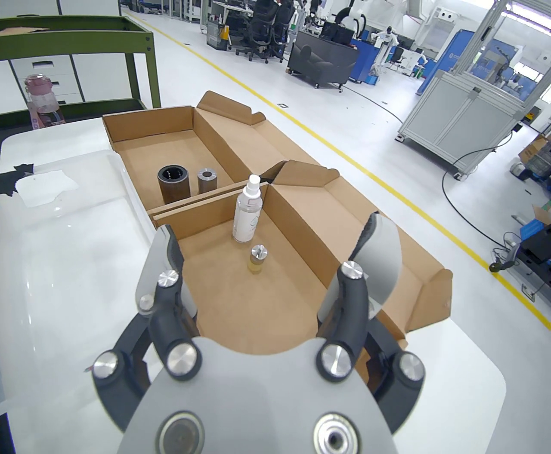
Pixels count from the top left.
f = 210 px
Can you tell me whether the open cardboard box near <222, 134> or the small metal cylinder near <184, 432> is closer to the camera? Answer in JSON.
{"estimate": "small metal cylinder"}
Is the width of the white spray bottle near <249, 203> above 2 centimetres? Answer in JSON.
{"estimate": true}
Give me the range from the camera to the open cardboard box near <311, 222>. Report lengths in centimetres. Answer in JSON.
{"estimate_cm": 36.0}
